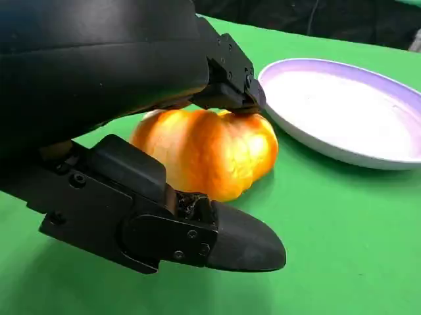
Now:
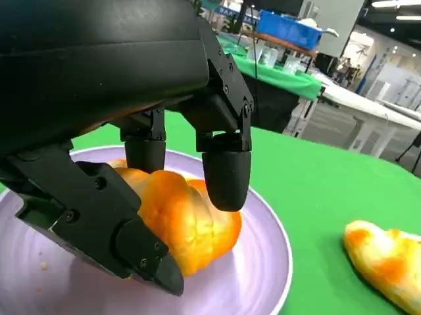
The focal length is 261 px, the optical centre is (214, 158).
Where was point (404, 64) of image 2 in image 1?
out of view
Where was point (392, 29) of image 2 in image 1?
out of view
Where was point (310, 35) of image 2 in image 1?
out of view
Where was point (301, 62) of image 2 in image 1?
out of view
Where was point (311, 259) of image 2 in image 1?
out of view
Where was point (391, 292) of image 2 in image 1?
out of view
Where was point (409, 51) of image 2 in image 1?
out of view
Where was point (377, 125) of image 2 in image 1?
out of view
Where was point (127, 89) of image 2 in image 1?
on the gripper
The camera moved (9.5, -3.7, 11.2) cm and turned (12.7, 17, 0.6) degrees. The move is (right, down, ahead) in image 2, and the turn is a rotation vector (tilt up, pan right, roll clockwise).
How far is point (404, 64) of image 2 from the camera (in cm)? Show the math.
Match in image 1: out of view, so can't triangulate
Depth by eye ≈ 475.0 cm
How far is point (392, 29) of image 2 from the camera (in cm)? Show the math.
Match in image 1: out of view, so can't triangulate
Depth by eye ≈ 452.4 cm
